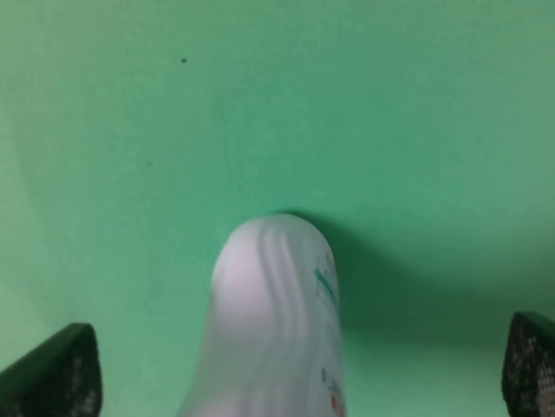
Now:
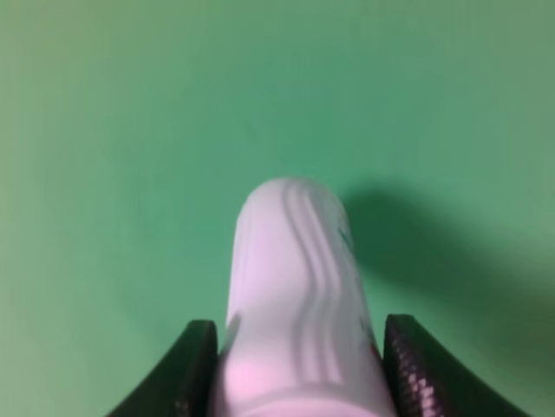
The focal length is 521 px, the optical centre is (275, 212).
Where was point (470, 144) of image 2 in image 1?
[475, 86]
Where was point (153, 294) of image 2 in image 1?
[68, 275]
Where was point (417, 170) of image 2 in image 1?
[405, 120]
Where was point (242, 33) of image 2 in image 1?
out of view
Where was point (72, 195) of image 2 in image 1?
out of view
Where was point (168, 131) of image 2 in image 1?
[71, 63]
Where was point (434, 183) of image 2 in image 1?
[425, 137]
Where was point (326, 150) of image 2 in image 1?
[287, 92]
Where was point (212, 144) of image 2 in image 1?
[133, 82]
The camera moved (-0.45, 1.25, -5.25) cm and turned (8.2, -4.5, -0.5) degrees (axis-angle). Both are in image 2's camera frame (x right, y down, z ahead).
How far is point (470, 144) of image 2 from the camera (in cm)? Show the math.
Match in image 1: (475, 86)
Lens distortion: small
With the camera's turn undone = (475, 86) rotated by (-8.2, 4.5, 0.5) degrees = (519, 162)
Parallax in x = 519 - 470 = 49 px
Pixels from centre = 519 - 275 = 244 px
Depth = (focal length * move right - pixels from centre * move ahead) / parallax = (521 * (-0.45) - 244 * (-5.25)) / 49 = (-234.45 - (-1281)) / 49 = 1046.55 / 49 = 21.4 cm
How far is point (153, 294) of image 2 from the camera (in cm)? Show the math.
Match in image 1: (68, 275)
Lens distortion: small
With the camera's turn undone = (68, 275) rotated by (-8.2, 4.5, 0.5) degrees = (108, 348)
Parallax in y = 348 - 294 = 54 px
Pixels from centre = 348 - 212 = 136 px
Depth = (focal length * move down - pixels from centre * move ahead) / parallax = (521 * 1.25 - 136 * (-5.25)) / 54 = (651.25 - (-714)) / 54 = 1365.25 / 54 = 25.3 cm
